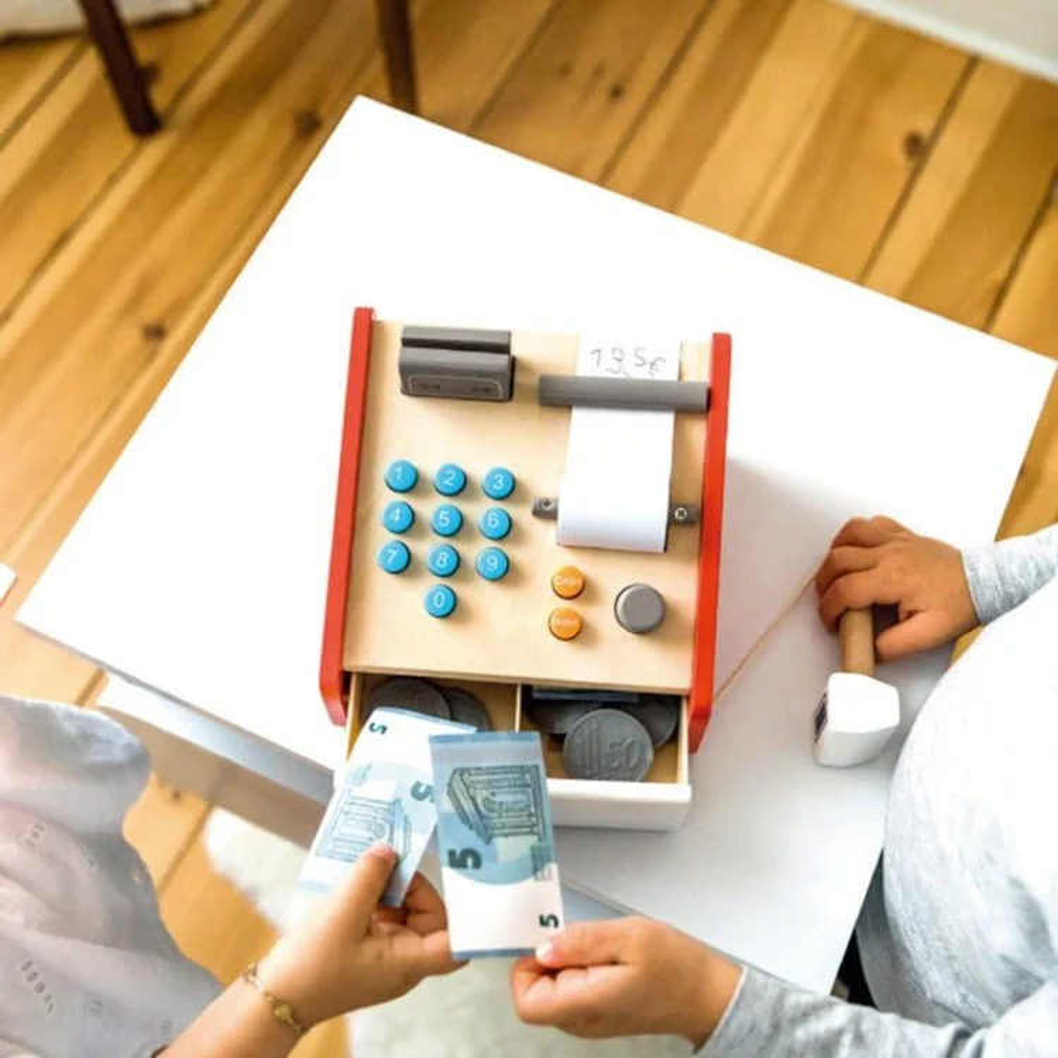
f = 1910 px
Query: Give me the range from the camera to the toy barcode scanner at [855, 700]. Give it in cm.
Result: Roughly 97.0cm from the viewpoint.
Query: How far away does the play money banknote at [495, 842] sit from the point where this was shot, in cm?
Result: 86.8cm from the camera.
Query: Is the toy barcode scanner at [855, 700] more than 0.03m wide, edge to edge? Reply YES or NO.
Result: YES
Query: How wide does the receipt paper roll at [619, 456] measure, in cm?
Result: It measures about 5.3cm.
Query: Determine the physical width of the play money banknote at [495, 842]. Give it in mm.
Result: My estimate is 52mm.
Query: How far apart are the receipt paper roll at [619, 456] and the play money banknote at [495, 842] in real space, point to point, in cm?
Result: Approximately 21.1cm.
